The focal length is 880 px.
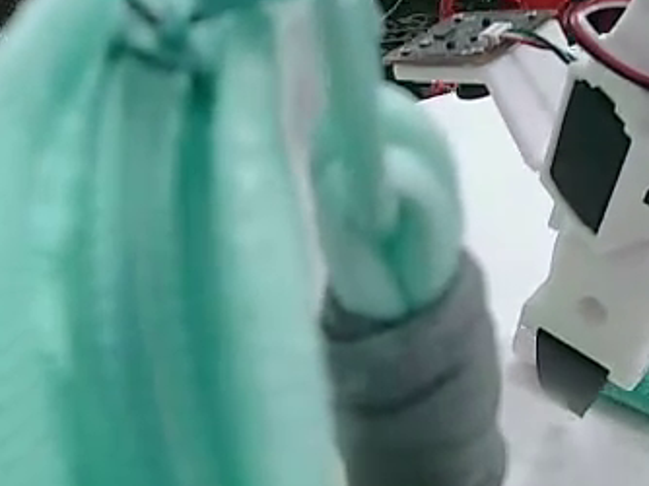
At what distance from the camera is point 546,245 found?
0.340m

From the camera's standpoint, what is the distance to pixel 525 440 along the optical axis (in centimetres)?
27.4

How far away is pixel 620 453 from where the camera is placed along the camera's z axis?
0.266 meters

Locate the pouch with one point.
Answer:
(166,350)

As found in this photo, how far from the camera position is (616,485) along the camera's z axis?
25.8cm
